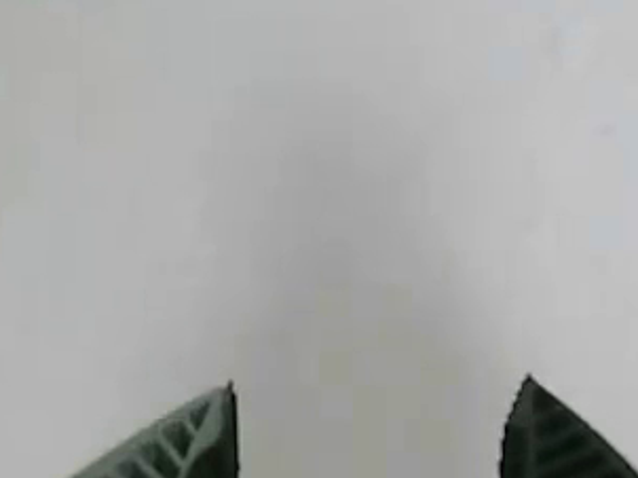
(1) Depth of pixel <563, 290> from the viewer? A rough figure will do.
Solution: about 8 in
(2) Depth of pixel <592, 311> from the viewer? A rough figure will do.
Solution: about 8 in
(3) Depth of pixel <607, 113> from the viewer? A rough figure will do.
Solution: about 9 in
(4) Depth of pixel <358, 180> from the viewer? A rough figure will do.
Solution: about 10 in
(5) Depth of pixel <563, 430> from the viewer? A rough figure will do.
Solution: about 5 in
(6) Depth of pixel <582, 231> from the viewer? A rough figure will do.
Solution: about 9 in
